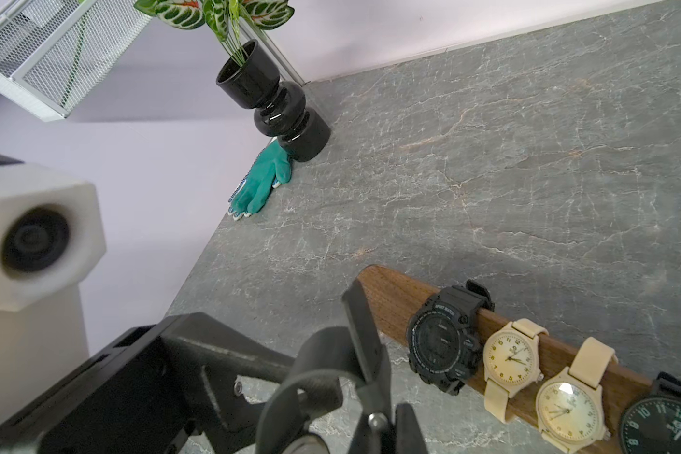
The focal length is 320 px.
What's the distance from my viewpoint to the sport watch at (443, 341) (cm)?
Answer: Close to 21.8 cm.
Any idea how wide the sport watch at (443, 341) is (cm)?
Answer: Just about 5.1 cm.
